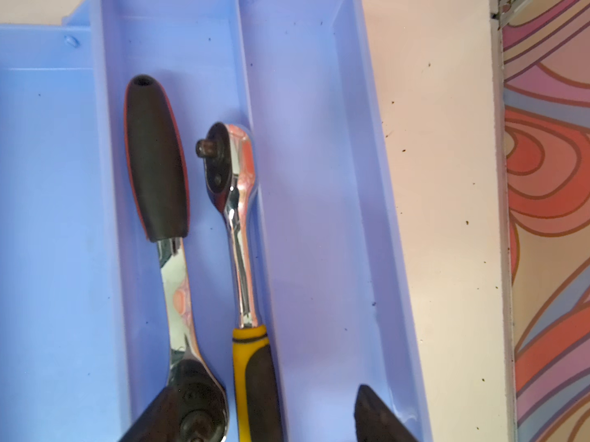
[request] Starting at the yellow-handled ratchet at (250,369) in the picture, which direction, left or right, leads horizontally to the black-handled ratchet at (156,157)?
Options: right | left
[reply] left
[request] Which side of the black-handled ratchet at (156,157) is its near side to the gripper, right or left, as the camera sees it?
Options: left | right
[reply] right
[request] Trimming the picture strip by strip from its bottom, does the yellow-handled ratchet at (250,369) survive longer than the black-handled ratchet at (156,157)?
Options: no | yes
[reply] no
